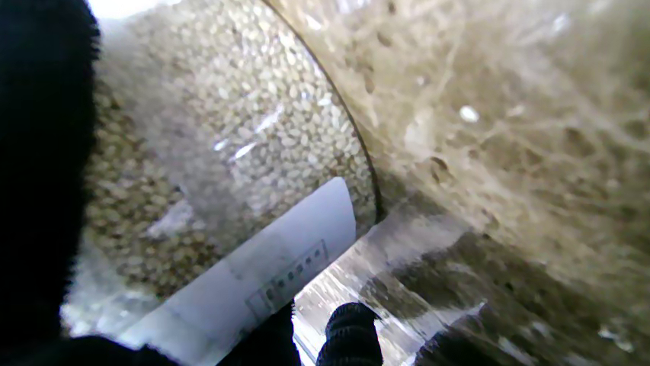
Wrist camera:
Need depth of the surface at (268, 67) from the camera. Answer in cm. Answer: 8.4 cm.
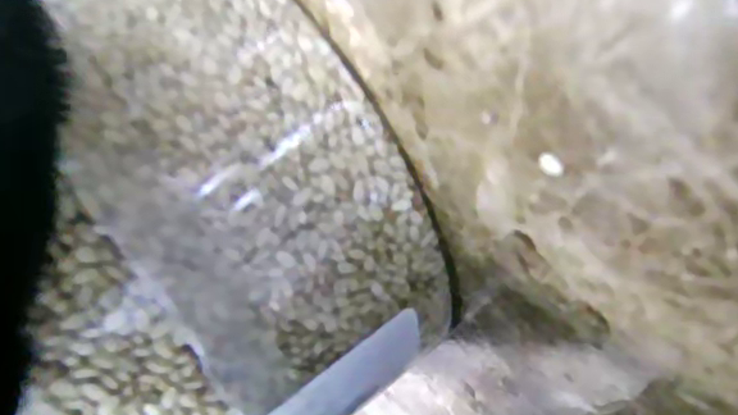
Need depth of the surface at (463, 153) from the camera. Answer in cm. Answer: 8.3 cm.
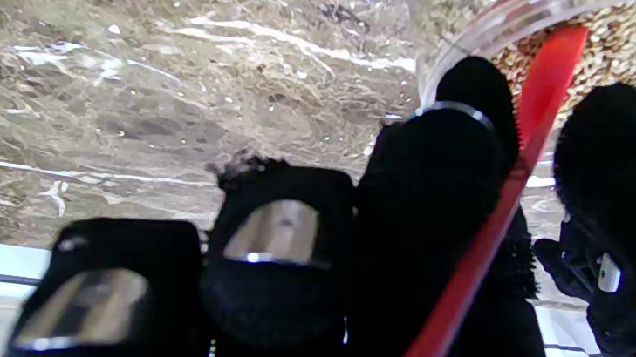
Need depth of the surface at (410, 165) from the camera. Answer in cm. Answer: 7.4 cm.
